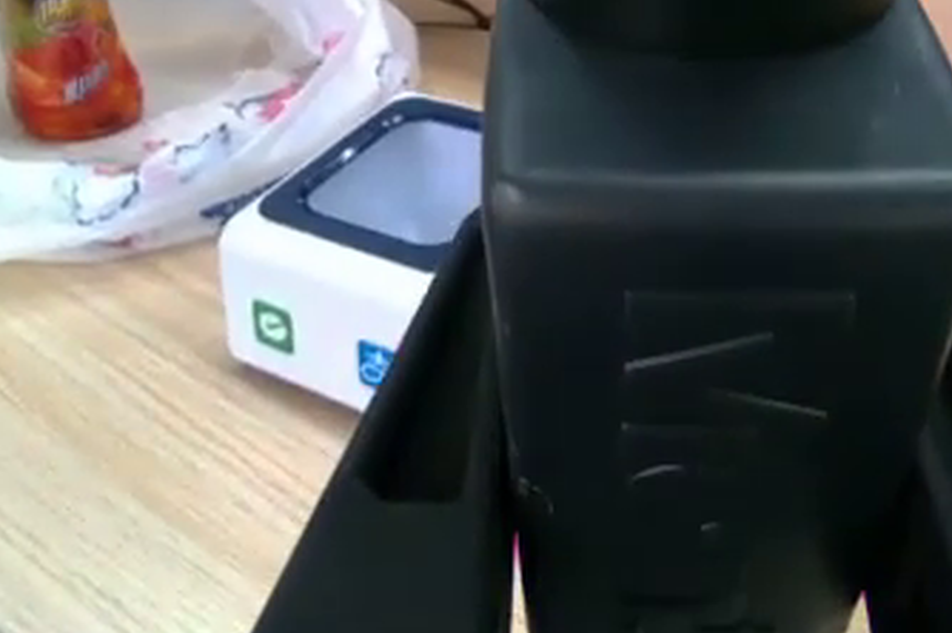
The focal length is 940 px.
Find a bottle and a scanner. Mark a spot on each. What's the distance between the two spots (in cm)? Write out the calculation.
Bottle: pixel (714, 289), depth ≈ 6.3 cm
Scanner: pixel (360, 260), depth ≈ 30.1 cm
Gap across the image ≈ 8.5 cm
Depth gap = 30.1 - 6.3 = 23.8 cm
Distance = √(gap across the image² + depth gap²) = √(8.5² + 23.8²) = 25.3 cm
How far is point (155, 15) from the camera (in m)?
0.59
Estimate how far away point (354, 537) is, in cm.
7.7
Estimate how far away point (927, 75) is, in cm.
6.7
